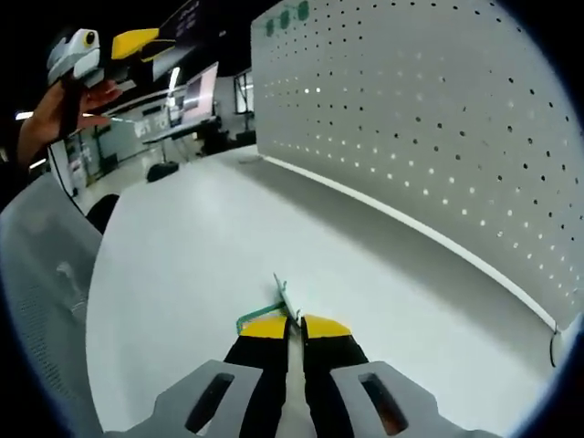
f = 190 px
<question>What's nearer the camera in this picture, the white table at (192, 246) or the green hook assembly at (270, 308)?</question>
<answer>The green hook assembly</answer>
<question>Would the spot at (210, 192) be farther from the viewpoint than the spot at (321, 303)? Yes or no?</question>
<answer>Yes</answer>
<question>Which of these is closer to the viewer: the spot at (354, 352) or the spot at (414, 163)?</question>
<answer>The spot at (354, 352)</answer>
<question>Please report the distance between the lens and the spot at (379, 79).</question>
<answer>15.9 centimeters</answer>
<question>How far off is the spot at (377, 145) from whoever took this picture?</question>
<answer>20.7 centimeters</answer>
<question>How far does the camera sit from the spot at (436, 191)?</question>
<answer>16.7 centimeters</answer>
